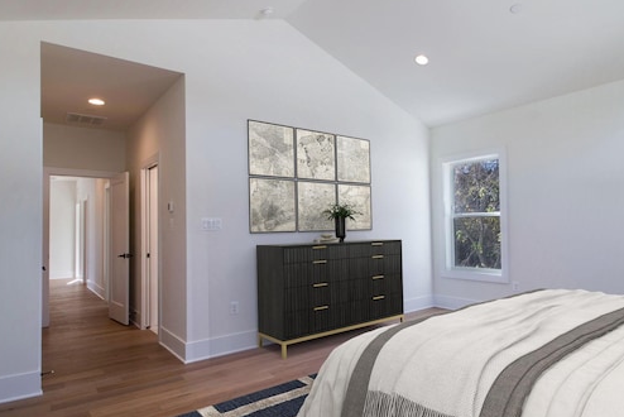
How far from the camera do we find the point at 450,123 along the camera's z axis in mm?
5450

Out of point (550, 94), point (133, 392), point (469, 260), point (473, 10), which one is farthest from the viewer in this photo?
point (469, 260)

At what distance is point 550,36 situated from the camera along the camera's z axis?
346cm

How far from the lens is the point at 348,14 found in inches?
151

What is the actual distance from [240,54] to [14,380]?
3.28 meters

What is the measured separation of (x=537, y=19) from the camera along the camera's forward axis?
3.32 meters

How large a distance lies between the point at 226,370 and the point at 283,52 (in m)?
3.19

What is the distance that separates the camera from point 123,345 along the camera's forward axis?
13.5 feet

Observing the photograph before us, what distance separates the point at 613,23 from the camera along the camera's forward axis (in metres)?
3.19

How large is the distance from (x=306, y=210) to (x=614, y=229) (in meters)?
3.15

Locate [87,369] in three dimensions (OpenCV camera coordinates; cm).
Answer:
(-191, 138, 339)

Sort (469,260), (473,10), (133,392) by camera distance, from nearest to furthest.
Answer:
(133,392)
(473,10)
(469,260)

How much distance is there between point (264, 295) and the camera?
3.76 metres

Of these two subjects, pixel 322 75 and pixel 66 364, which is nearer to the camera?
pixel 66 364

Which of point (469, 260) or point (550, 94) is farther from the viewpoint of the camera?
point (469, 260)

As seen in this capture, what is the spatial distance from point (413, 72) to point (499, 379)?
4.00m

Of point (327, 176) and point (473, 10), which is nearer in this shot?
point (473, 10)

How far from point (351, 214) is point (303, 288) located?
4.33 feet

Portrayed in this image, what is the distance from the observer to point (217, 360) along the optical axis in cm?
349

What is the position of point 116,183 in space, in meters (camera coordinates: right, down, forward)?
(-2.58, -0.32, 5.35)

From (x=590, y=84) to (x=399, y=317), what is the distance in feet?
10.5

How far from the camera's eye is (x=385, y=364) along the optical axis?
4.60 ft

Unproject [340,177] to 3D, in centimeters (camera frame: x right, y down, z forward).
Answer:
(34, -36, 460)
